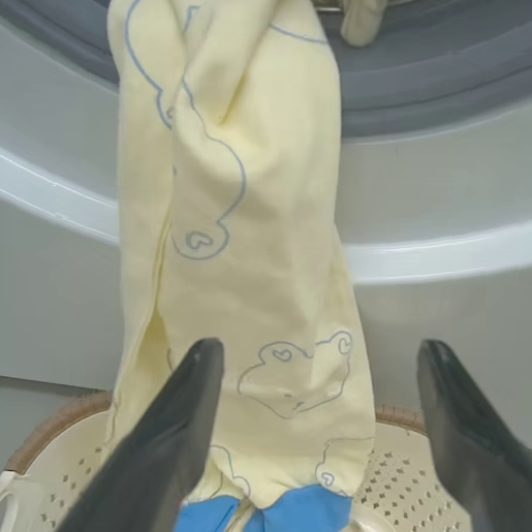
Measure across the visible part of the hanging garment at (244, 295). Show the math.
Actual size ~ 11.4 cm
Opposite edges: (123, 312), (351, 281)
Size in pixels = sqrt((351 - 123)**2 + (312 - 281)**2) = 230 px
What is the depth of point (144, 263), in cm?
22.7
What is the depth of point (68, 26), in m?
0.186
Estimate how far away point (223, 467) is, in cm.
34.9
